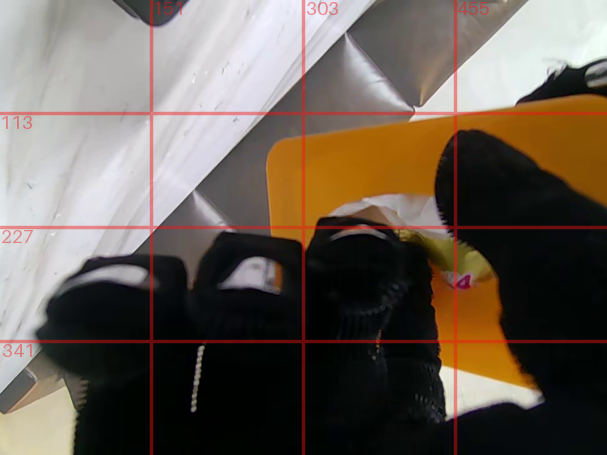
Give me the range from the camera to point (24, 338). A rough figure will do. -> The depth is 496 mm.
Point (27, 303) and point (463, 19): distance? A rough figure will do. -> That's roughly 819 mm.
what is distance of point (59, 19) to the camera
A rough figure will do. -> 163 mm.
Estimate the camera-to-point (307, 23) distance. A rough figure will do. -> It's about 429 mm away.
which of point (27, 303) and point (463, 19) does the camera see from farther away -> My answer is point (463, 19).
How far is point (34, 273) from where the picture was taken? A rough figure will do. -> About 355 mm from the camera.
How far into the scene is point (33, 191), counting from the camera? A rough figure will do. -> It's about 248 mm away.
